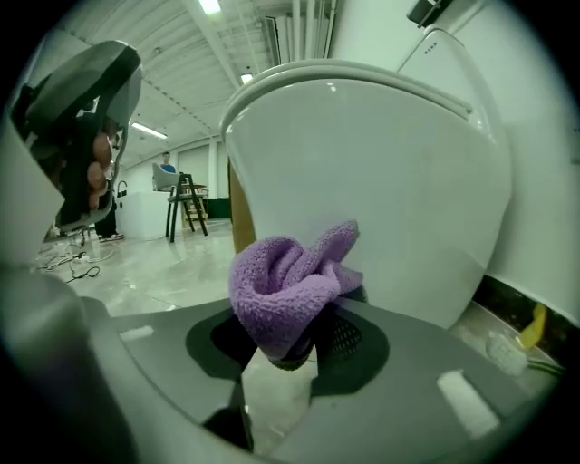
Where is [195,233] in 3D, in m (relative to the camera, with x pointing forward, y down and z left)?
(1.455, 0.072, 1.152)

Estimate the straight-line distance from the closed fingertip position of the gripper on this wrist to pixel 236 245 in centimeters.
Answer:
45.5

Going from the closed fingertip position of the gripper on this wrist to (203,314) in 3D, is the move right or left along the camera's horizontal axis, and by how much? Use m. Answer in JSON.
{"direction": "left", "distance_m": 0.035}

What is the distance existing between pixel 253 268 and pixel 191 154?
223.77 inches

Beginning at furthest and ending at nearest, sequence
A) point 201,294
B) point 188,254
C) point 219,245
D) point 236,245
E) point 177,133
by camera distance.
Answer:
1. point 177,133
2. point 219,245
3. point 188,254
4. point 236,245
5. point 201,294

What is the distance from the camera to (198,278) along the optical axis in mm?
488

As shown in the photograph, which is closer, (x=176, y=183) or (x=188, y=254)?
(x=188, y=254)

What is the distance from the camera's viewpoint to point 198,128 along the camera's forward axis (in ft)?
10.099

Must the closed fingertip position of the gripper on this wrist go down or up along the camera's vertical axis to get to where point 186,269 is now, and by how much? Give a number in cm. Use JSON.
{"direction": "down", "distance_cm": 15.2}

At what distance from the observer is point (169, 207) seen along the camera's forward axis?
126.8cm

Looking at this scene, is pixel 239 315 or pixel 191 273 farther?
pixel 191 273

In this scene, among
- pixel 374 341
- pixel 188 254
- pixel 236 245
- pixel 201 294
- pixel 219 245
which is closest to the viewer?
pixel 374 341

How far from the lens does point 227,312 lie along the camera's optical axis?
0.058m

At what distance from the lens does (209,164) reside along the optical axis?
150.06 inches

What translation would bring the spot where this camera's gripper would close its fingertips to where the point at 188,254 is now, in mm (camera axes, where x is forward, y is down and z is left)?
(658, 122, 658)

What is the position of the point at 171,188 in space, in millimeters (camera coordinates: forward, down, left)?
(1257, -443, 1377)

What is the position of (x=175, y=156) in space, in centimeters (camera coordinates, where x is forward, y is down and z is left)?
(373.4, -255.7, 416.6)

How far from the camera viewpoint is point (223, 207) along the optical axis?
3.482 metres

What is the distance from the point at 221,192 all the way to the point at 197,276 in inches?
169.03

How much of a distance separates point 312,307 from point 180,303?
1.617 ft

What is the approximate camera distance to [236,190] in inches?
18.70

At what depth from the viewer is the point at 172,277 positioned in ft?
1.536

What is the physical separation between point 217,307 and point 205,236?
1.444 metres

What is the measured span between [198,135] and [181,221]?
3611 mm

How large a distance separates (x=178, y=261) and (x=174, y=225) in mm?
623

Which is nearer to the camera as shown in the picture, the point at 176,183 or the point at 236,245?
the point at 236,245

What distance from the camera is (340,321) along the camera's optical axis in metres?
0.061
